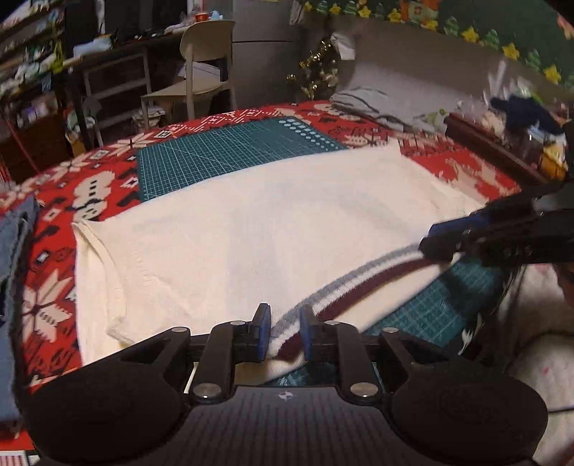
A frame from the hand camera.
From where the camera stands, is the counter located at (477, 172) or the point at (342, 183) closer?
The point at (342, 183).
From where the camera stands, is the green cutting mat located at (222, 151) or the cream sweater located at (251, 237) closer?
The cream sweater.
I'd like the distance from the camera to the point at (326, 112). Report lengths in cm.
52.5cm.
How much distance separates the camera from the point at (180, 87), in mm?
1040mm.
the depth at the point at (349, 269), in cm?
20.7cm.
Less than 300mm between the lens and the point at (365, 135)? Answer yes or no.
No.
